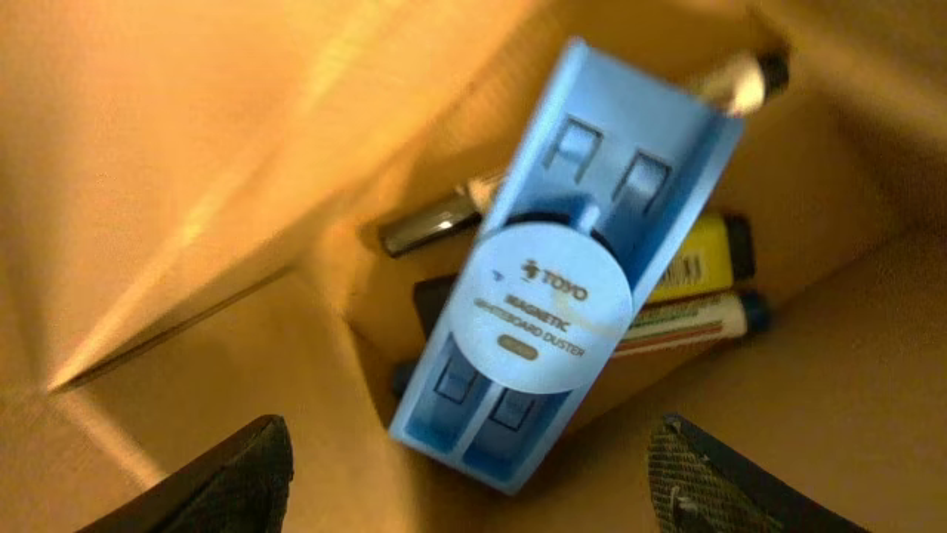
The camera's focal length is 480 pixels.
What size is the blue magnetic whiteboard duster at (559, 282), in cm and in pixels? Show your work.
Real size: about 14.3 cm
Edges: (466, 472), (658, 81)
Size in the image = sqrt((658 - 466)^2 + (472 - 81)^2) = 436 px
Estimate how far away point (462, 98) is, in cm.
16.7
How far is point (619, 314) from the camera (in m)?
0.138
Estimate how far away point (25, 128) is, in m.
0.121
